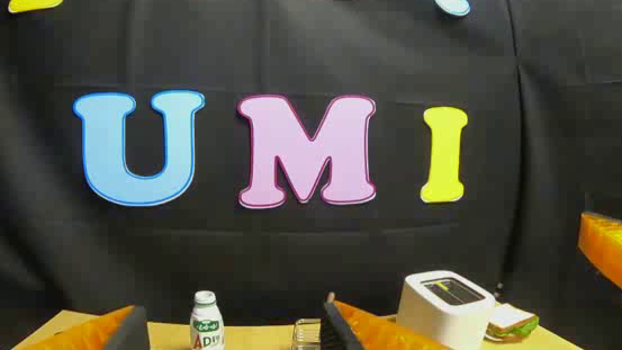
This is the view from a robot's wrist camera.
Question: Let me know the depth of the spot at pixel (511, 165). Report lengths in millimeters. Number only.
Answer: 1042

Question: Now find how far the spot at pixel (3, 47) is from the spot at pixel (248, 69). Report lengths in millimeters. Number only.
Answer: 710

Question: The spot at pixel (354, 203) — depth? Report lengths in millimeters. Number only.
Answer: 947

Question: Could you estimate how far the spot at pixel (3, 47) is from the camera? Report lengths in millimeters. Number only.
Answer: 664

